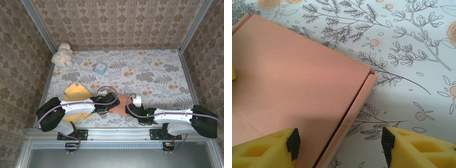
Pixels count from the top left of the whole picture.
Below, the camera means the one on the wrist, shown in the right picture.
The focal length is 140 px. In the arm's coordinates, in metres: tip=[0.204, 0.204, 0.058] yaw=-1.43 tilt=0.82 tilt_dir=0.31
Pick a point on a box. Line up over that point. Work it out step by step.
Box: at (286, 83)
Going straight down, the gripper lands at: (343, 134)
Offset right in the picture ≈ -0.043 m
Offset up in the picture ≈ 0.038 m
Picture right, in the arm's axes = (cos(yaw), sin(yaw)) = (cos(-1.43), sin(-1.43)) = (0.140, -0.990)
Picture up, in the arm's axes = (-sin(yaw), cos(yaw)) = (0.990, 0.140)
Move = offset right × picture right + offset up × picture up = -0.043 × (0.140, -0.990) + 0.038 × (0.990, 0.140) = (0.032, 0.048) m
New position = tip + move = (0.204, 0.204) + (0.032, 0.048) = (0.236, 0.252) m
Distance to move = √(0.032² + 0.048²) = 0.058 m
Lined up before moving (within 0.02 m)? 0.058 ≥ 0.02, so no
